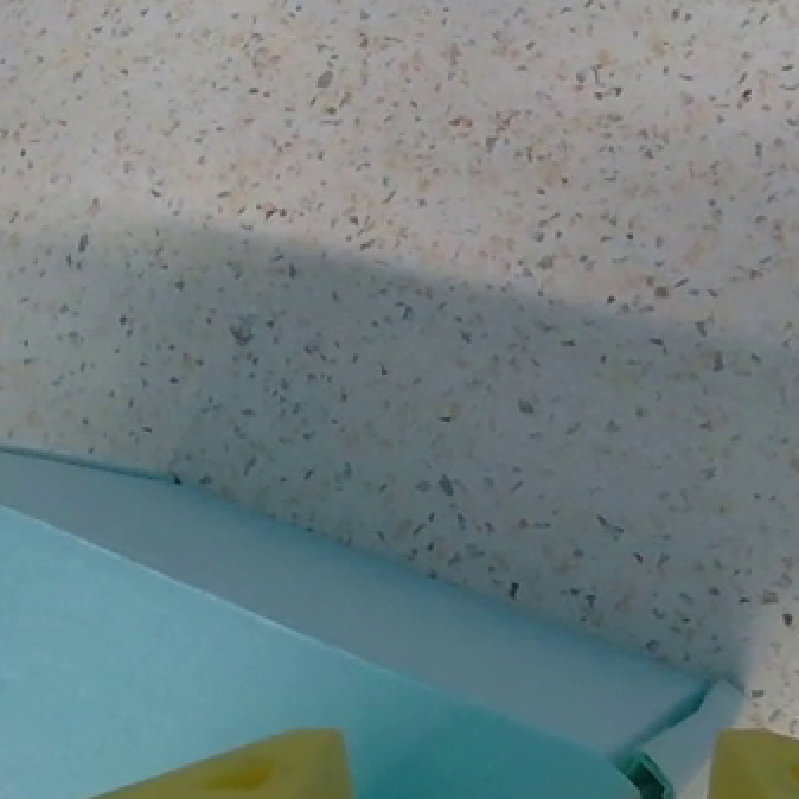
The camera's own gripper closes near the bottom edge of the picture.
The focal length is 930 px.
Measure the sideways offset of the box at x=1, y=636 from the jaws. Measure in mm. 66 to the left
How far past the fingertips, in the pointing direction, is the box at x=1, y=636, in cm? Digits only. 2.5
